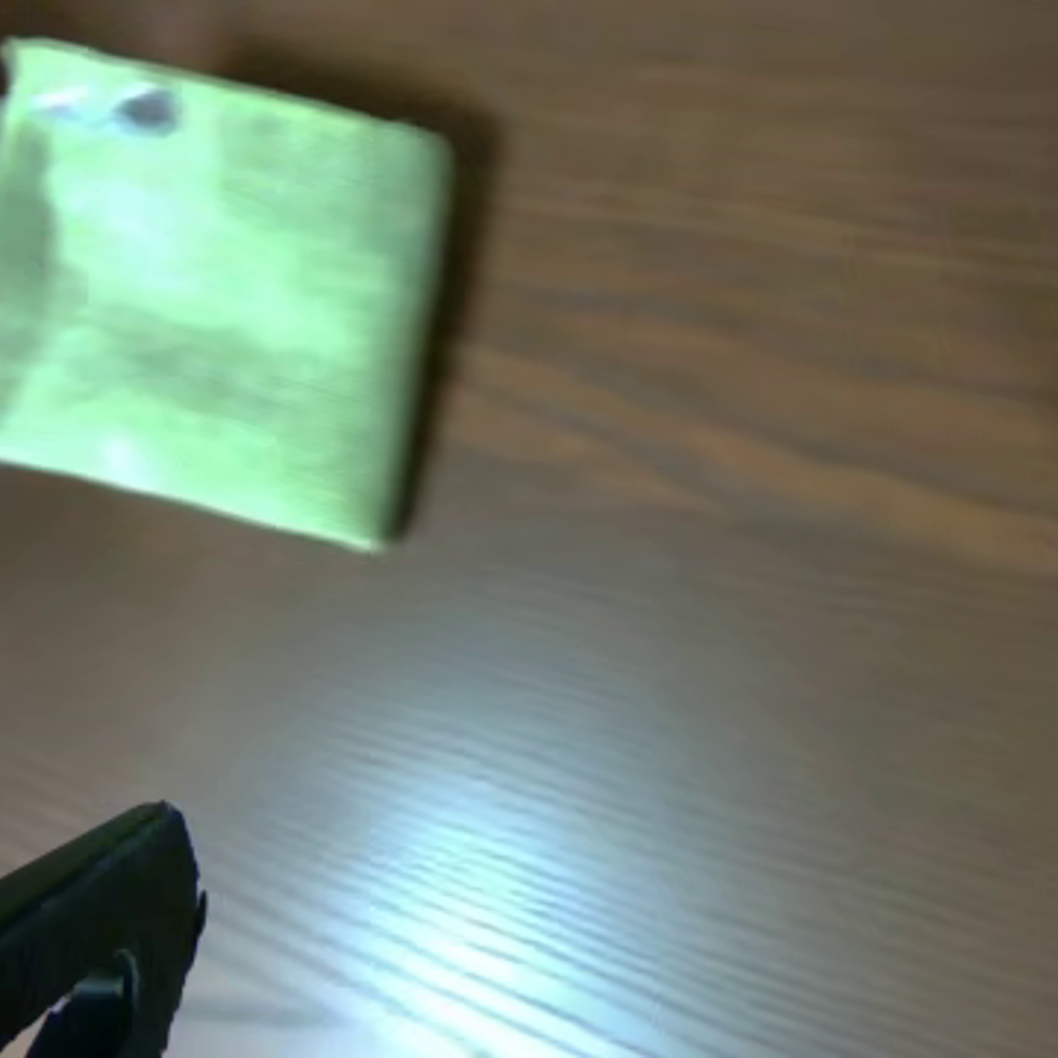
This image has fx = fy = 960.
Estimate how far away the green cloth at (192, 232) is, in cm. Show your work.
Actual size ≈ 11.8 cm
Endpoints: (133, 487), (228, 84)
Apparent size = √((228 - 133)² + (487 - 84)²) = 414 px
Distance = focal length · actual size / apparent size = 960 · 11.8 / 414 = 27.4 cm
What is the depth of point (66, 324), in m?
0.28
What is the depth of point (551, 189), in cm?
28.9
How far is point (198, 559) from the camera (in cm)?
31.5
